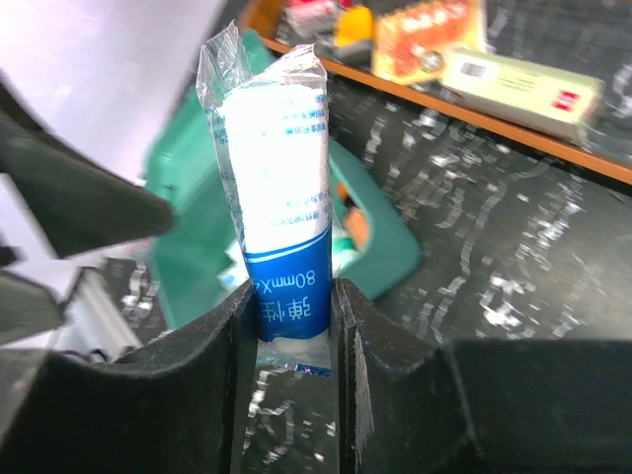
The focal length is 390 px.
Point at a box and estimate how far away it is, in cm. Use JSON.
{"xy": [551, 101], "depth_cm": 27.3}
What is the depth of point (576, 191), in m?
0.307
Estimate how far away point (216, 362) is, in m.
0.075
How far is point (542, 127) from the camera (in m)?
0.294
